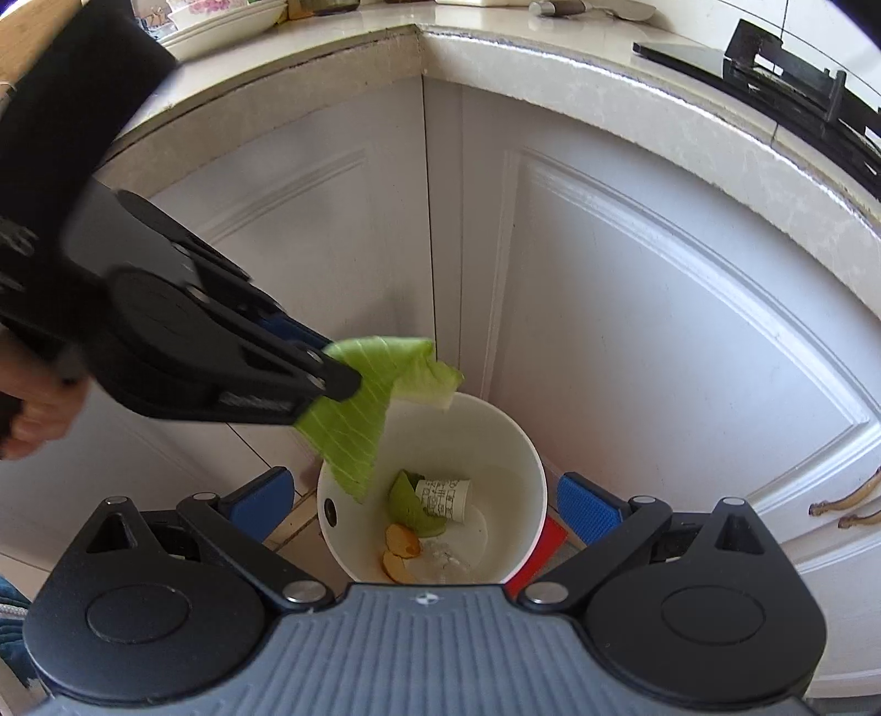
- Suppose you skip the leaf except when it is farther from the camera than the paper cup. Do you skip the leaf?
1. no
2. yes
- 2
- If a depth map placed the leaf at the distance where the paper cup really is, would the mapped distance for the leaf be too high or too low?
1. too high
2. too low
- 1
